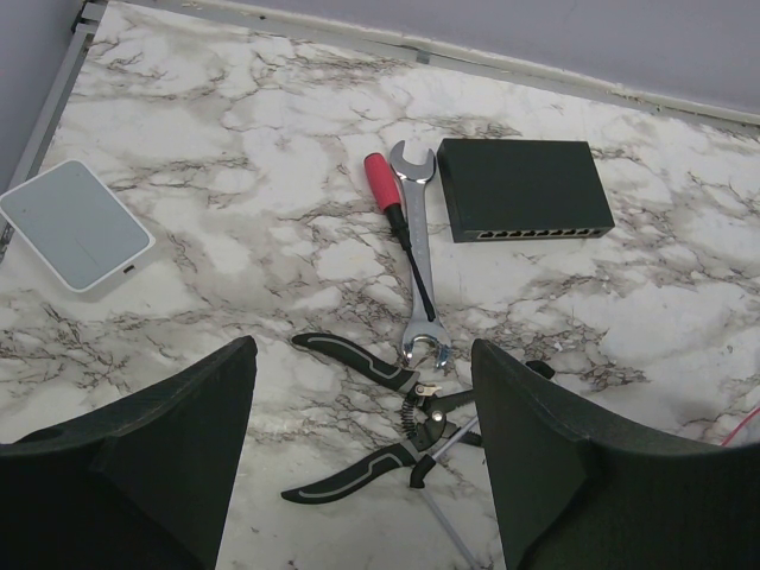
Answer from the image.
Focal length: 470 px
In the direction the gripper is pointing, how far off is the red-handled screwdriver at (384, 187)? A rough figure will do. 26 cm
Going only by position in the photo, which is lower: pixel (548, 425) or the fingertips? Pixel (548, 425)
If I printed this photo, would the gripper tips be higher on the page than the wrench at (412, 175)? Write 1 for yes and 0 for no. 0
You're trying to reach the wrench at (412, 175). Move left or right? Right
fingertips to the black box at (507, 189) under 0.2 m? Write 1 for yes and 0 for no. 0
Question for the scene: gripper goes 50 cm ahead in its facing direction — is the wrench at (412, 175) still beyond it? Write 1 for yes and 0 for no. 0
